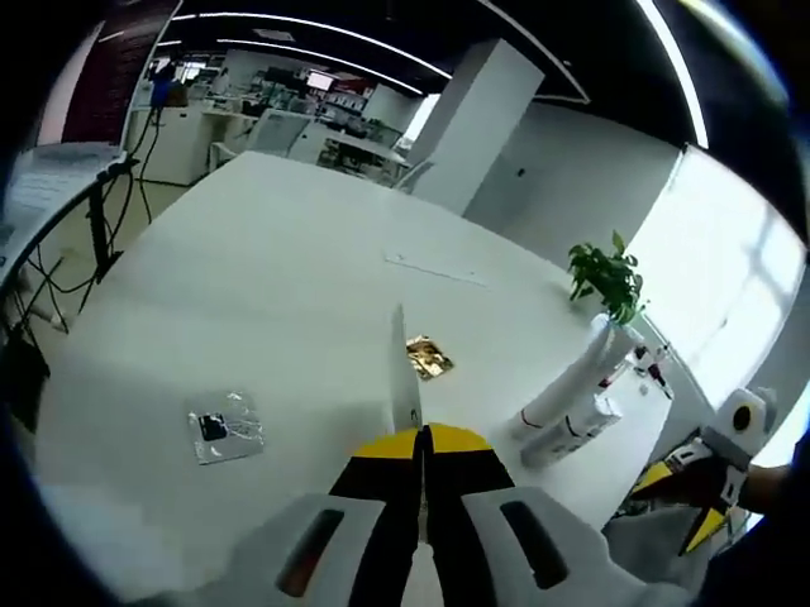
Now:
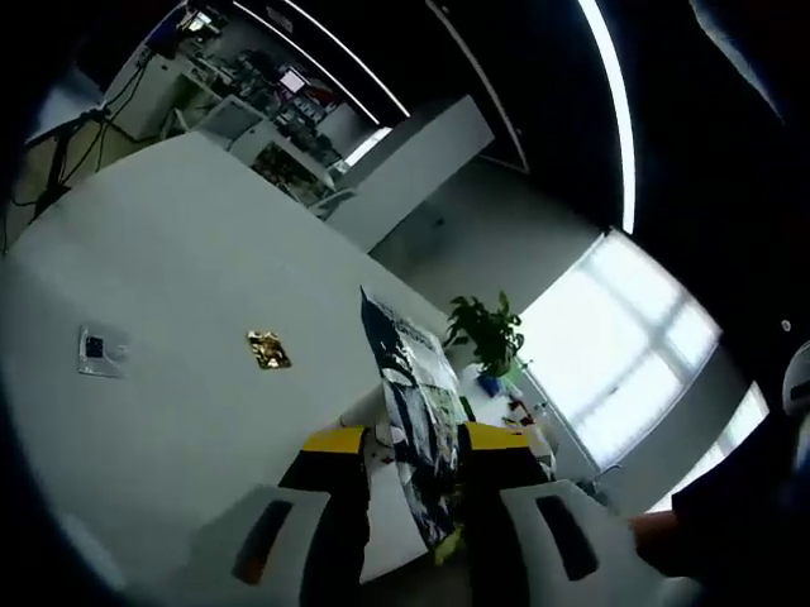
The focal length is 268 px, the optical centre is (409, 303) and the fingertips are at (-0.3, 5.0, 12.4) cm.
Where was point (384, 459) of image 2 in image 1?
[571, 449]
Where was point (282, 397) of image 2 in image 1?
[457, 407]
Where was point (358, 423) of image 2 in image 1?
[548, 417]
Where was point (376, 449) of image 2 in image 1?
[566, 440]
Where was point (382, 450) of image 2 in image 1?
[571, 441]
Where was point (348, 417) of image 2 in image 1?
[534, 411]
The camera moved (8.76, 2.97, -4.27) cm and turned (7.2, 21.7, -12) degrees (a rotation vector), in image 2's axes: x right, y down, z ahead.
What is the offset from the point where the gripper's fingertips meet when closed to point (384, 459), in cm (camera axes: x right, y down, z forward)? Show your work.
In image 1: (571, 449)
Lens distortion: too large to triangulate
Estimated depth: about 30.3 cm
Right of the camera: about -3.3 cm
Down from the camera: about 20.2 cm
From the fingertips = (right, down, depth) - fingertips = (-3.3, 20.2, 30.3) - (-0.3, 5.0, 12.4) = (-3.0, 15.2, 17.9) cm
If I closed now, would that point be between the fingertips? no
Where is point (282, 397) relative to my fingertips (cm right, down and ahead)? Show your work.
In image 1: (457, 407)
Lens distortion: too large to triangulate
Estimated depth: about 31.9 cm
Right of the camera: about -17.3 cm
Down from the camera: about 12.8 cm
From the fingertips = (right, down, depth) - fingertips = (-17.3, 12.8, 31.9) - (-0.3, 5.0, 12.4) = (-17.0, 7.8, 19.5) cm
If I closed now, would that point be between the fingertips? no
